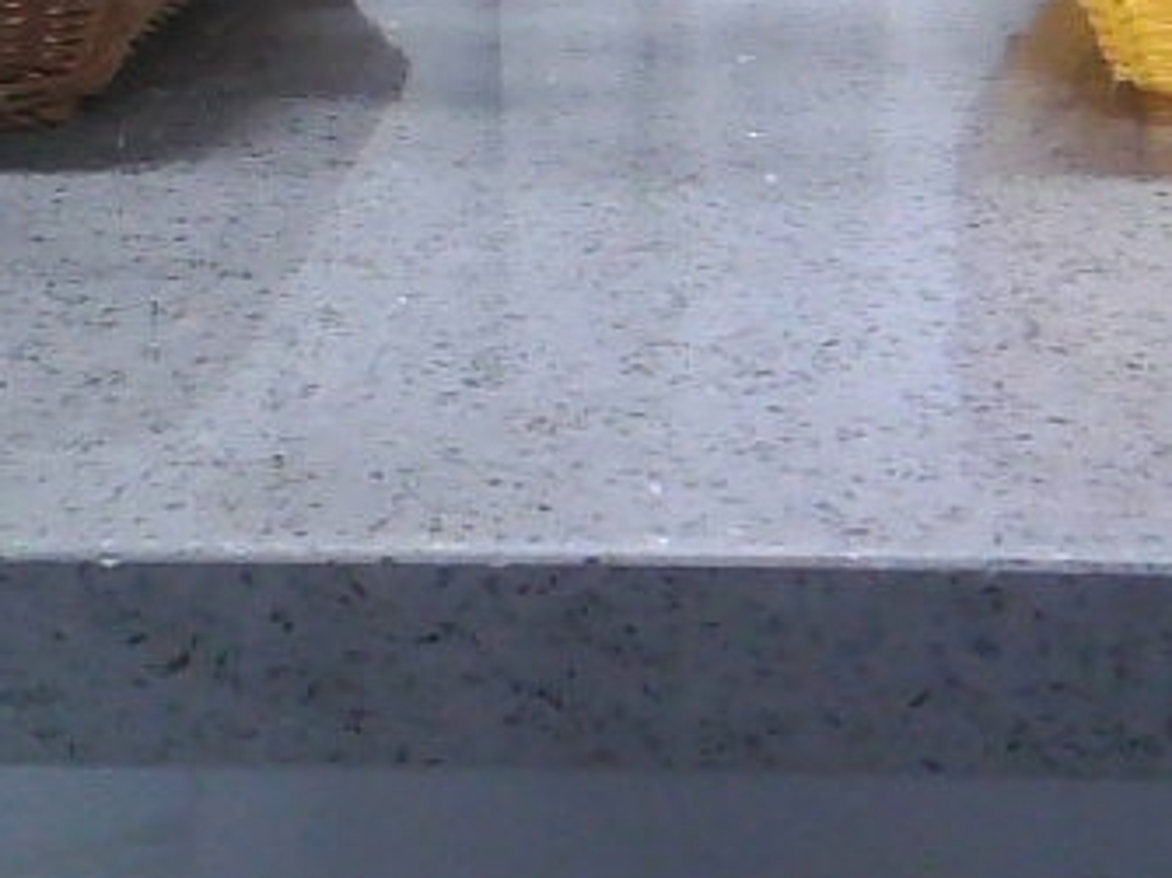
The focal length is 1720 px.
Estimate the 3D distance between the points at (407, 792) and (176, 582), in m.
0.063
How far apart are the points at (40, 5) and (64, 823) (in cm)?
18.7
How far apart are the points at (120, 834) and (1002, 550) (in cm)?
16.0
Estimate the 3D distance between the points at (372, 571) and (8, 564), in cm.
5.4
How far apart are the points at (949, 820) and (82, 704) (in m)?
0.142
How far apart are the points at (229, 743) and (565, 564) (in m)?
0.061
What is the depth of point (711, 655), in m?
0.256
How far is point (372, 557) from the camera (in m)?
0.251
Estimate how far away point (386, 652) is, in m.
0.257
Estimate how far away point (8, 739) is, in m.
0.265
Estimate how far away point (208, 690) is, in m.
0.260
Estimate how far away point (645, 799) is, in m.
0.291
